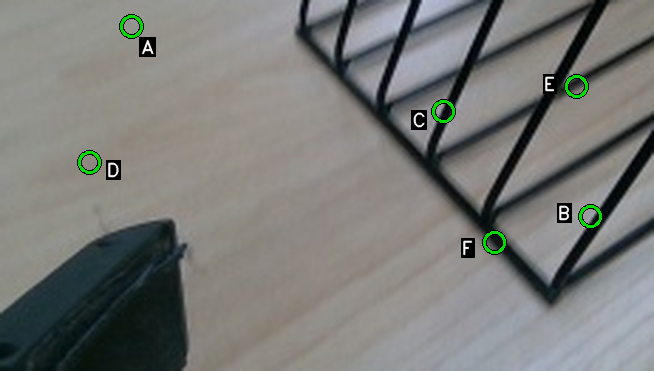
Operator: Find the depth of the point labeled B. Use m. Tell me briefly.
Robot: Close to 0.194m.
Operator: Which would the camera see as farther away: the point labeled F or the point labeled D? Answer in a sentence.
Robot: The point labeled D is the more distant one.
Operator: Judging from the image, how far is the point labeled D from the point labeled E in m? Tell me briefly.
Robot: Around 0.187m.
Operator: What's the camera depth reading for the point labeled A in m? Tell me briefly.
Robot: 0.292m or so.
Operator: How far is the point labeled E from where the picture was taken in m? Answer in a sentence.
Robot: The camera is 0.231m from the point labeled E.
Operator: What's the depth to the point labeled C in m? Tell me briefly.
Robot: Maybe 0.211m.
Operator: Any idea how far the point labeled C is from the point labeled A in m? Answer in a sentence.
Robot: My estimate is 0.158m.
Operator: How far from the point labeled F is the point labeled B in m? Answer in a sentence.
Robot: They're about 0.034m apart.
